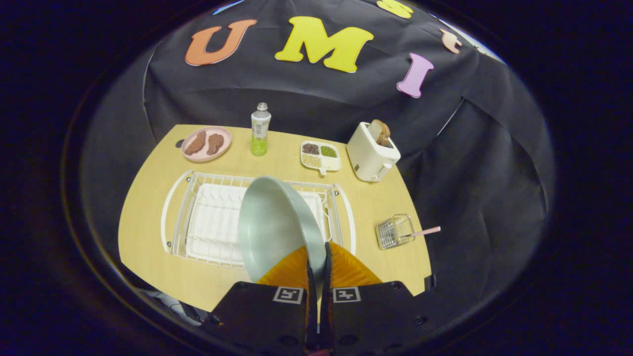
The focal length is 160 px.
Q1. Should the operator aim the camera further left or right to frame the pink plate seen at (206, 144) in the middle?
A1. left

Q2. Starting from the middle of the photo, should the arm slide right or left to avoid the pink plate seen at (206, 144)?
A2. right

